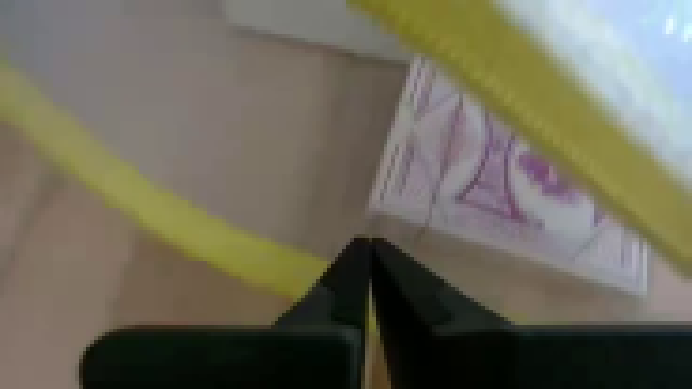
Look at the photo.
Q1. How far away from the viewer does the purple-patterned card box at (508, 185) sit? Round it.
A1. around 14 cm

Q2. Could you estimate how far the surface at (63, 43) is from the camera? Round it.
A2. around 16 cm

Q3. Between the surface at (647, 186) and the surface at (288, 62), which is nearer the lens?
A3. the surface at (647, 186)

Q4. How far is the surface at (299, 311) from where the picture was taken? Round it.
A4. around 6 cm

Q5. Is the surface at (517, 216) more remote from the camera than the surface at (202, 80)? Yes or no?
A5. no

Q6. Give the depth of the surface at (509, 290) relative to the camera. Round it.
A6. around 13 cm

